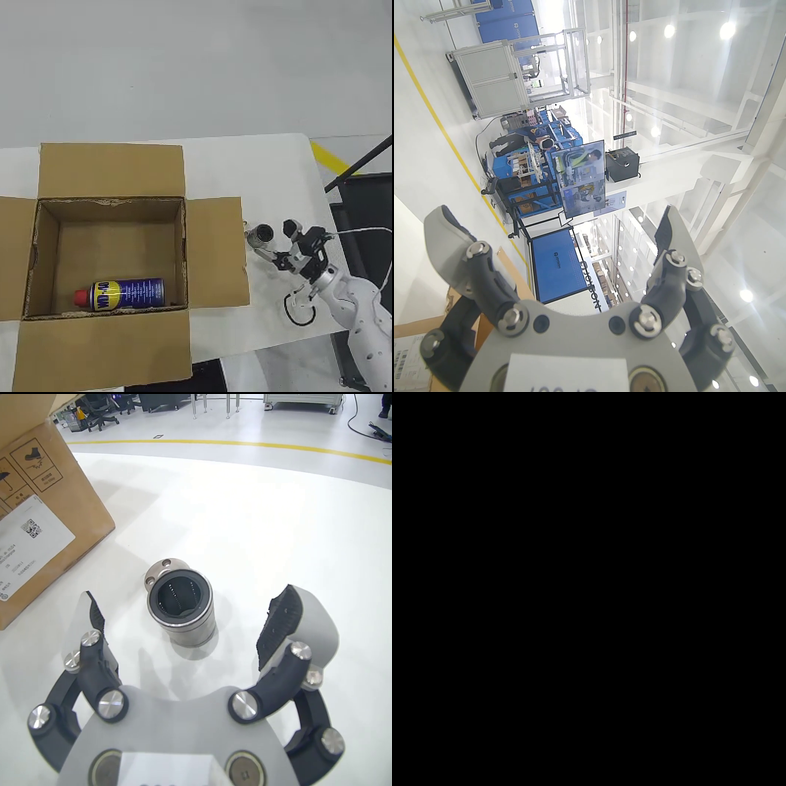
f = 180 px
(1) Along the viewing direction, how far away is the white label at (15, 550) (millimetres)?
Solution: Measured from the camera, the white label at (15, 550) is 209mm away.
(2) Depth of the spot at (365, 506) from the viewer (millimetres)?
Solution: The z-distance from the camera to the spot at (365, 506) is 248mm.
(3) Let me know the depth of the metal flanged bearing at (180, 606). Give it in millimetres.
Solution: The distance between the lens and the metal flanged bearing at (180, 606) is 181mm.
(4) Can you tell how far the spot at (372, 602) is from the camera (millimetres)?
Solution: Looking through the camera, the spot at (372, 602) is about 184mm away.
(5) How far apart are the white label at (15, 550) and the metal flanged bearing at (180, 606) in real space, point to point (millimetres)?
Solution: The distance separating the white label at (15, 550) and the metal flanged bearing at (180, 606) is roughly 236mm.
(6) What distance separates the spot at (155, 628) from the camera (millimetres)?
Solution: The distance from the camera to the spot at (155, 628) is 209mm.
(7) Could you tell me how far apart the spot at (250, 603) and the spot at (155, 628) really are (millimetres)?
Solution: The actual distance between the spot at (250, 603) and the spot at (155, 628) is close to 115mm.
